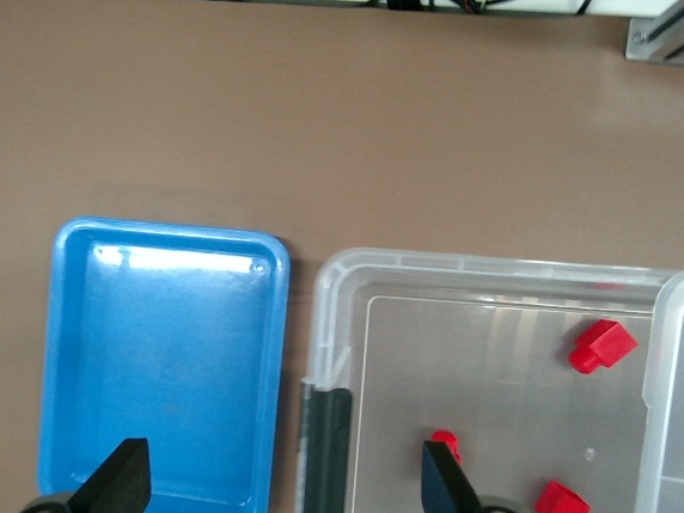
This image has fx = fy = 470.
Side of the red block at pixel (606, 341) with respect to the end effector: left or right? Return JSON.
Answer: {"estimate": "right"}
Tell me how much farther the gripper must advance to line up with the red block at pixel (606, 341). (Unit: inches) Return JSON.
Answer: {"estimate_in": 11.3}
